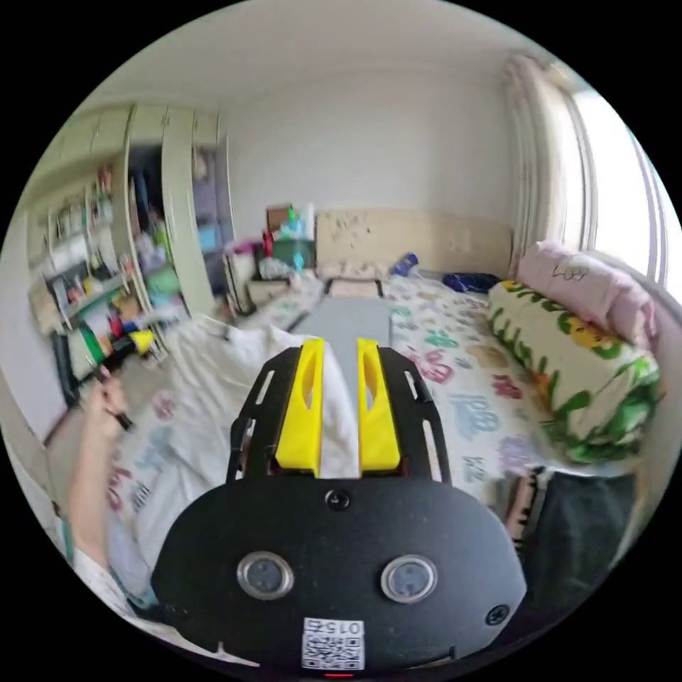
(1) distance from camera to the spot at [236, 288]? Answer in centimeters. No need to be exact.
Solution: 284 cm
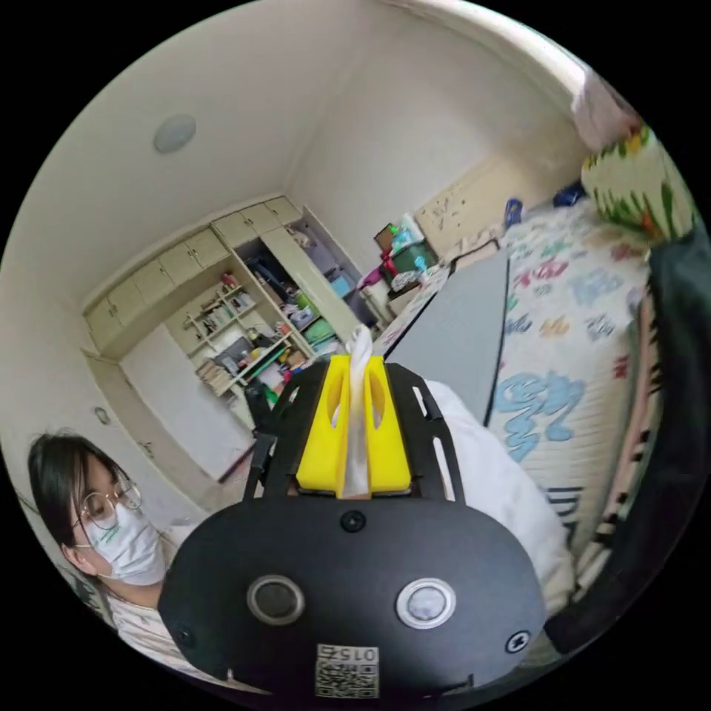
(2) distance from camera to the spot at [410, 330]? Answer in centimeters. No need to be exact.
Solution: 119 cm
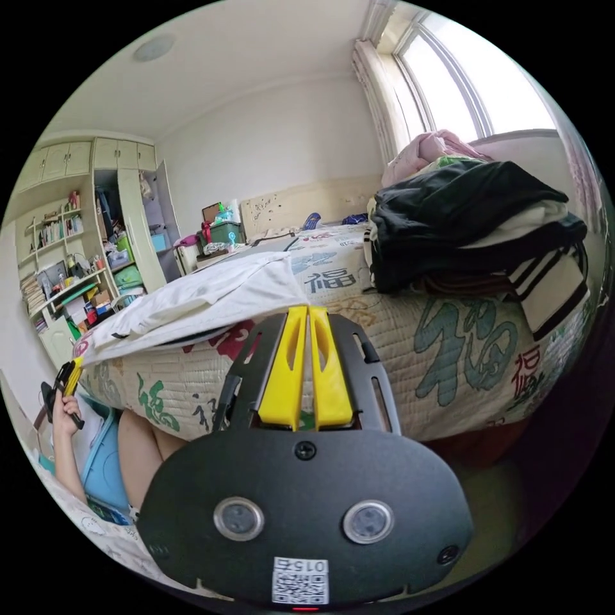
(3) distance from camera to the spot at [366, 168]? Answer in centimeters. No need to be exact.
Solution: 260 cm
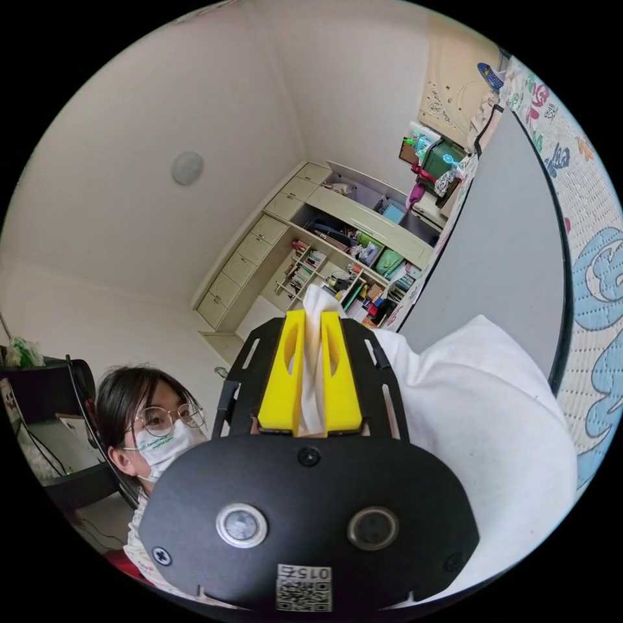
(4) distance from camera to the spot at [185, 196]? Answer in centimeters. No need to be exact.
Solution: 221 cm
